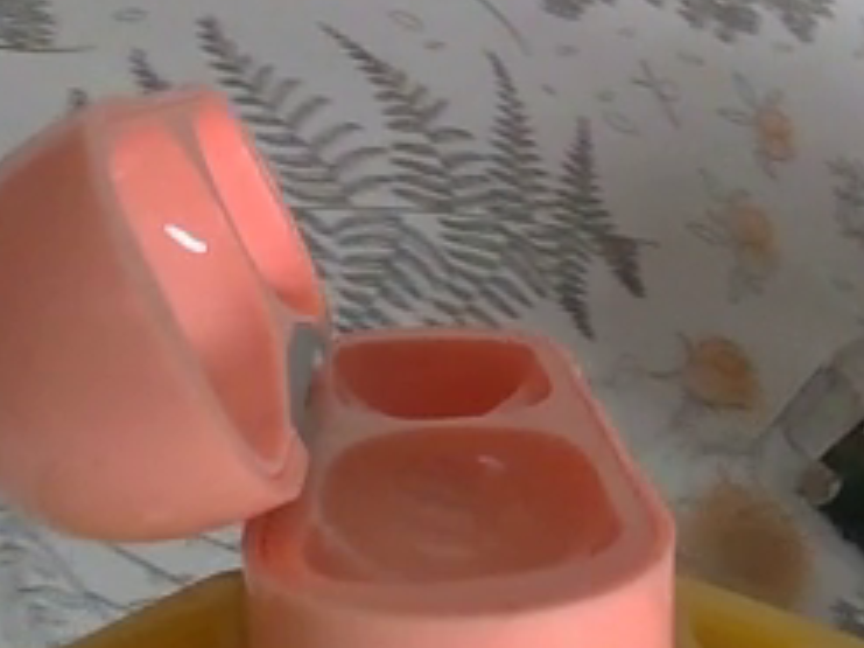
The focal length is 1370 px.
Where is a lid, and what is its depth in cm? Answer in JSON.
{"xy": [124, 320], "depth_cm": 6.1}
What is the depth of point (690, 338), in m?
0.319
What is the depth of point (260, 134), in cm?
30.6
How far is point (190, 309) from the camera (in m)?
0.072
